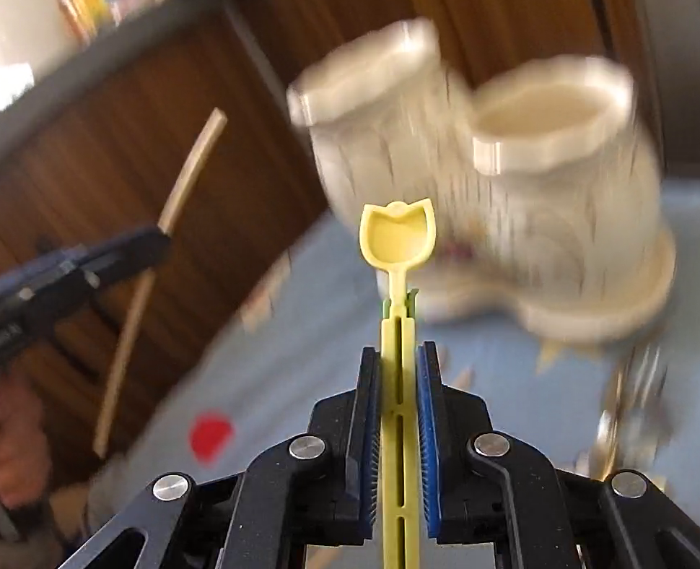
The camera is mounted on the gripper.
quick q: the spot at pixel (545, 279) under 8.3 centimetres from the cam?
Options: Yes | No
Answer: No
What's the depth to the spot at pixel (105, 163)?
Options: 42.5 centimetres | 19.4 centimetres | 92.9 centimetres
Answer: 42.5 centimetres
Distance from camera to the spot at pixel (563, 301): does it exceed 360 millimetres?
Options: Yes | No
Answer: No
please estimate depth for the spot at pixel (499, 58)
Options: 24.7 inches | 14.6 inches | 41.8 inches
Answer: 14.6 inches
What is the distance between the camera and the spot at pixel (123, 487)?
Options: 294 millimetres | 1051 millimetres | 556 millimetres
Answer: 294 millimetres
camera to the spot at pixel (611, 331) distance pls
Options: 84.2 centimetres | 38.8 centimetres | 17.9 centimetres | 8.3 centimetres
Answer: 17.9 centimetres
